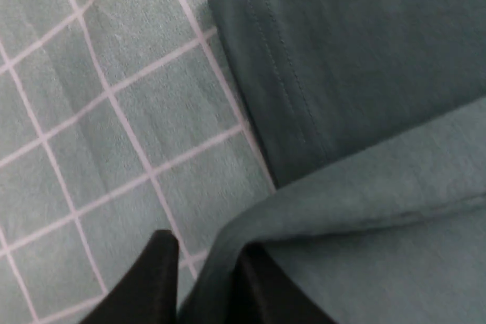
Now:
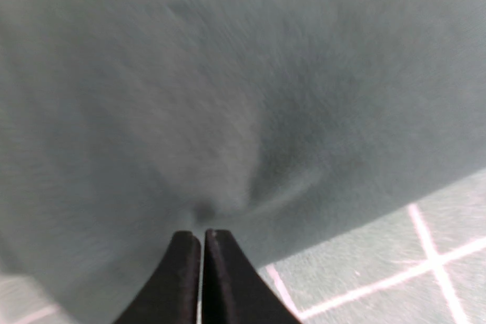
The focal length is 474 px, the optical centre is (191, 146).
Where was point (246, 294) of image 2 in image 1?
on the gripper
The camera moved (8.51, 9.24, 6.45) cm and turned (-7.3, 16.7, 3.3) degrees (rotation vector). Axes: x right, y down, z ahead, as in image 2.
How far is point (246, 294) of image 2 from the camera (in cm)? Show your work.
In image 1: it moves with the camera, so can't triangulate
Depth by eye ~ 8.5 cm
